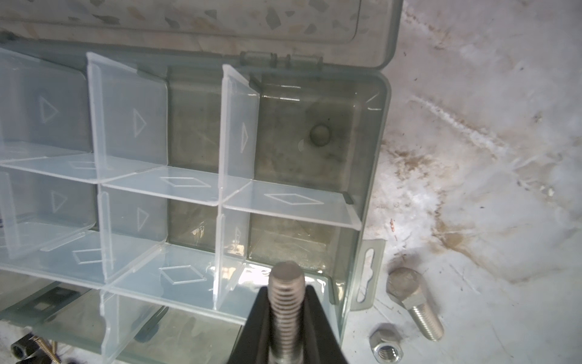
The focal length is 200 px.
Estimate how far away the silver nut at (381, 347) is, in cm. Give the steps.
Physical size ≈ 2.2 cm
Opposite edges: (372, 351), (398, 342)
Apparent size = √((398 - 372)² + (351 - 342)²) = 28 px
Depth = focal length × physical size / apparent size = 200 × 2.2 / 28 = 15.7 cm
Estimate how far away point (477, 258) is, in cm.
14.7
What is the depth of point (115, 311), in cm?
13.7
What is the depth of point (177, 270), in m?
0.148
